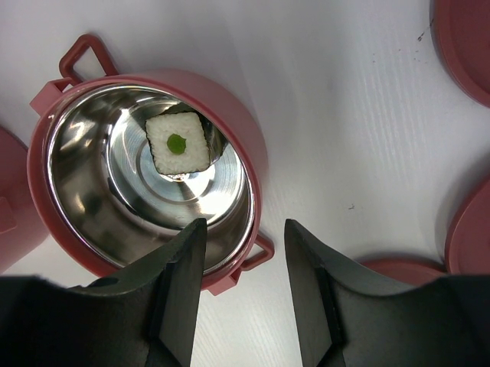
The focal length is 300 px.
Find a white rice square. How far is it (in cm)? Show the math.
Position in the image: (184, 124)
Edge pixels: (170, 114), (185, 173)
Apparent span = √((185 - 170)² + (173 - 114)²) = 61 px
Real span ≈ 4.1 cm
Distance from the camera = focal length × real span / apparent span = 300 × 4.1 / 61 = 20.2 cm
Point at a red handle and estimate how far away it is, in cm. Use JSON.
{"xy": [87, 41], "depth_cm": 20.3}
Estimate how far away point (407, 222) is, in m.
0.230
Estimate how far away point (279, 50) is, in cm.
19.4
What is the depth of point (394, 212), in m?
0.228
